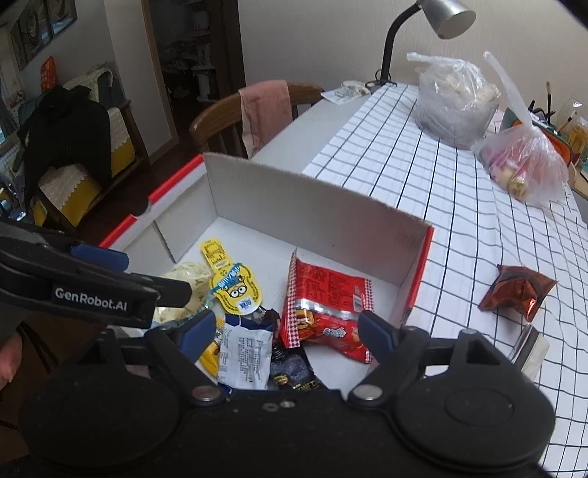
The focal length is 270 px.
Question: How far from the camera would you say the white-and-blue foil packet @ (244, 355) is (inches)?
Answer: 8.9 in

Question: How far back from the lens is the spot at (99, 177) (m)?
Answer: 1.305 m

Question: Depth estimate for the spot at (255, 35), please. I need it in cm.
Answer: 86.2 cm

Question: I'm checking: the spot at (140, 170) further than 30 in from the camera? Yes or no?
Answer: yes

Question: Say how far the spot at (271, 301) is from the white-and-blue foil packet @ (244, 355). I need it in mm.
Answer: 87 mm

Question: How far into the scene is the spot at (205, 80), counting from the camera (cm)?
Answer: 253.1 cm

